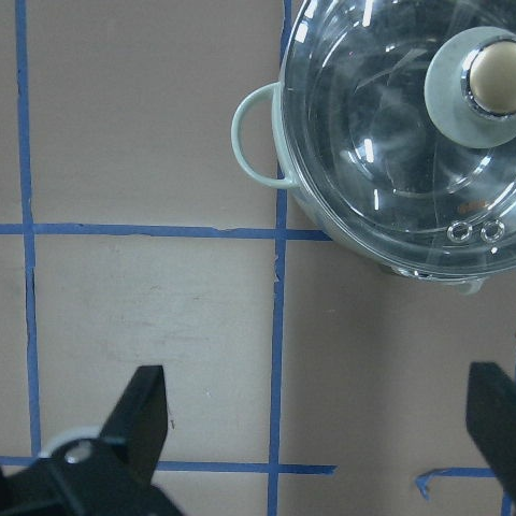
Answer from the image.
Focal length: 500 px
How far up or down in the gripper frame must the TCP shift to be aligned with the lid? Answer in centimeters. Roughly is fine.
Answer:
Up by 9 cm.
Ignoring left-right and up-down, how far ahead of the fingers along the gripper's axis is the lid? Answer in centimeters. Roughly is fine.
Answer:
About 16 cm.
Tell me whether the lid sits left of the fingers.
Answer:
No.
